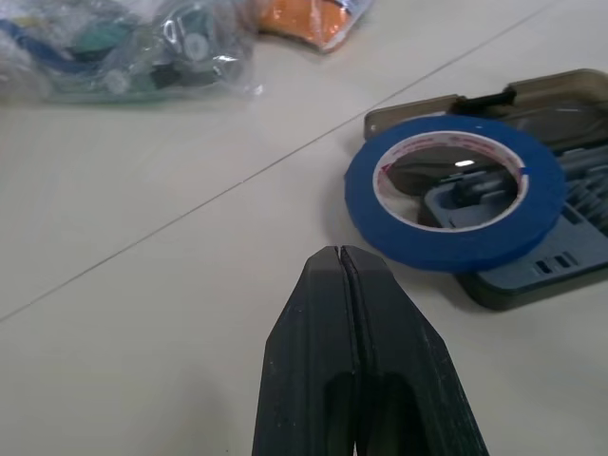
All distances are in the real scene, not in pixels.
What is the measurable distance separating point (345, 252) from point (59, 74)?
1.318 feet

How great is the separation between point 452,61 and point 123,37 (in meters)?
0.323

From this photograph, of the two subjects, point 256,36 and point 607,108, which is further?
point 256,36

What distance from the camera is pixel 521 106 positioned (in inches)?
11.51

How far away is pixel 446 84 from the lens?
346 mm

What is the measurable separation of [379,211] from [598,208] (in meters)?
0.122

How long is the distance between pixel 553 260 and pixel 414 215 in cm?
7.7

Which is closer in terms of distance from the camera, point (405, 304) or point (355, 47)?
point (405, 304)

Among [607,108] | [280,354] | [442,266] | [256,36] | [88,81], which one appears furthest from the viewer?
[256,36]

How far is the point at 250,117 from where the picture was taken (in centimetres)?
33.5

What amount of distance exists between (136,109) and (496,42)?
15.09 inches

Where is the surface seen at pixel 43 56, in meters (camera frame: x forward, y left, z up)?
(0.360, 0.254, 0.169)

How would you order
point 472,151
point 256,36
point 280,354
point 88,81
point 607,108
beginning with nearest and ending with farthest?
point 280,354 < point 472,151 < point 607,108 < point 88,81 < point 256,36

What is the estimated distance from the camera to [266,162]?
0.285 metres

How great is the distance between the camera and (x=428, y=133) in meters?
0.234

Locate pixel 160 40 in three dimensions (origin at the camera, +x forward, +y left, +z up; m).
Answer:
(0.338, 0.131, 0.173)

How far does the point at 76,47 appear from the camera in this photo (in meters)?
0.355

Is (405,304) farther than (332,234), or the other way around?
(332,234)

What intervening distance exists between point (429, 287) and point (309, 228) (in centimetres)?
8.0

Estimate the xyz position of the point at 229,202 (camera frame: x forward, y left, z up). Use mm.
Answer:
(258, 51, 18)

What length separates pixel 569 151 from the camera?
0.766 feet

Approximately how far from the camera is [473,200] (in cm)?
21.3

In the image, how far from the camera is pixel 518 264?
185 mm
